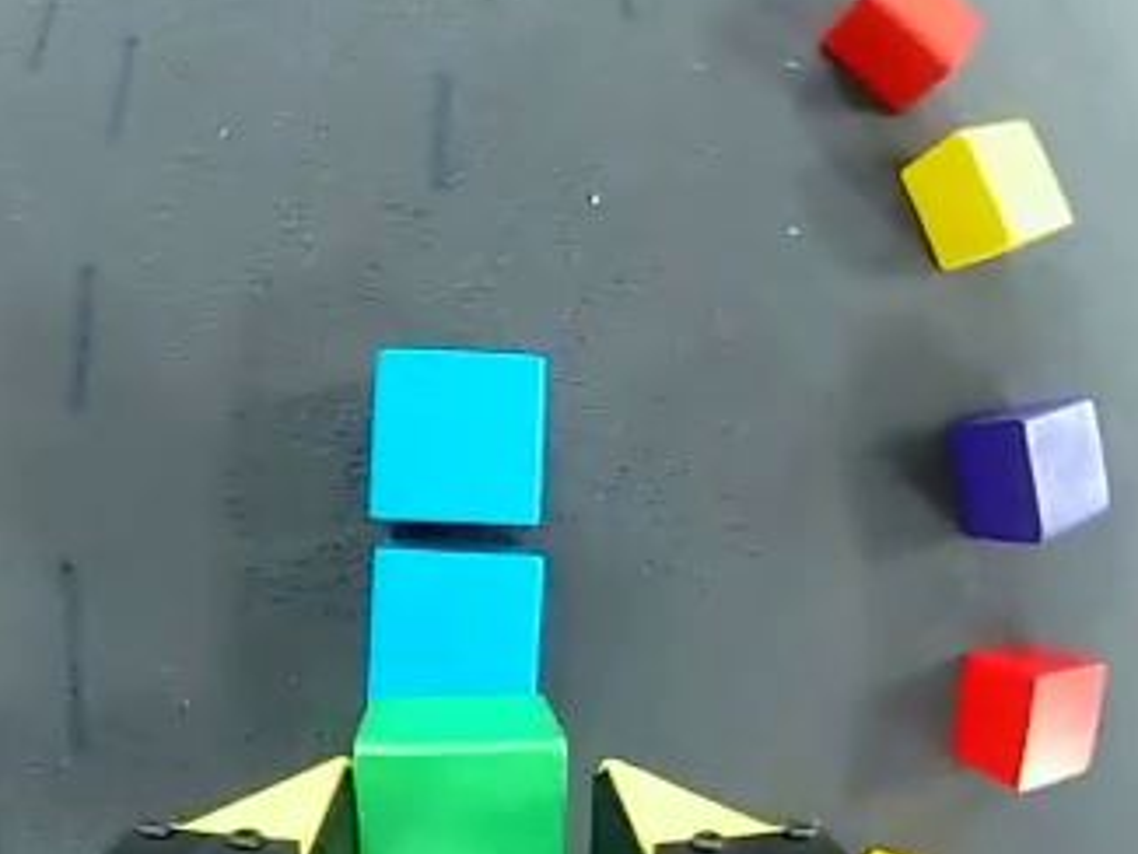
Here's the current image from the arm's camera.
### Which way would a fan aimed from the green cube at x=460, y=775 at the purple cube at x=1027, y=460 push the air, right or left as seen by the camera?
Right

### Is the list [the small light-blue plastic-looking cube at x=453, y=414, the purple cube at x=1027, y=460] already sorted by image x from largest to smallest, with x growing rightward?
No

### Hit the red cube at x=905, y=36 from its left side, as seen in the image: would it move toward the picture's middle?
No

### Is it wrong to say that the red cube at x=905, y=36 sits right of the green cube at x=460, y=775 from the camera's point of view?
No

